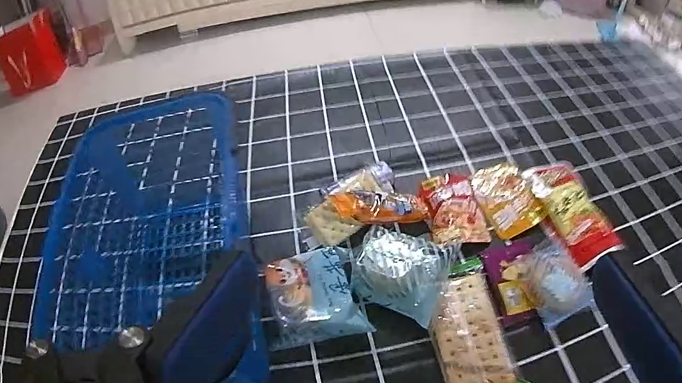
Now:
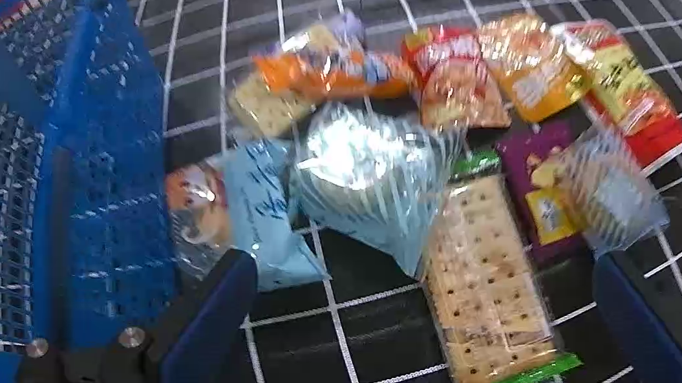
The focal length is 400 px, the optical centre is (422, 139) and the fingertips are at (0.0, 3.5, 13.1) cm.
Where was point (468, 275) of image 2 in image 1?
[460, 331]
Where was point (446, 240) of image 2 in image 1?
[446, 310]
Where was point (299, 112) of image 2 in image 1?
[352, 230]
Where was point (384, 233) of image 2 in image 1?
[410, 304]
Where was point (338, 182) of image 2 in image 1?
[383, 273]
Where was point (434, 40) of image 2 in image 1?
[441, 184]
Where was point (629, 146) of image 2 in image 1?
[571, 252]
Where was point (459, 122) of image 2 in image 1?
[457, 240]
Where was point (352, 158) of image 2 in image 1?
[391, 260]
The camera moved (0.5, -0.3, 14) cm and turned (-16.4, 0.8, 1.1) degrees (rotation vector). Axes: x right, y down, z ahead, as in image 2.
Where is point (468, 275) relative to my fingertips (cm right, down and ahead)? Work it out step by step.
In image 1: (460, 331)
Lens distortion: too large to triangulate
Estimated depth ≈ 20.2 cm
Right of the camera ≈ 2.4 cm
Down from the camera ≈ 7.2 cm
Offset = (right, down, depth) − fingertips = (2.4, 7.2, 20.2) − (0.0, 3.5, 13.1) = (2.4, 3.7, 7.1) cm
If I closed now, would that point be between the fingertips? no
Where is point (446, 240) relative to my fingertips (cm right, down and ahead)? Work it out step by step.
In image 1: (446, 310)
Lens distortion: too large to triangulate
Estimated depth ≈ 21.1 cm
Right of the camera ≈ 1.3 cm
Down from the camera ≈ 5.5 cm
Offset = (right, down, depth) − fingertips = (1.3, 5.5, 21.1) − (0.0, 3.5, 13.1) = (1.3, 2.0, 8.0) cm
If I closed now, would that point be between the fingertips? no
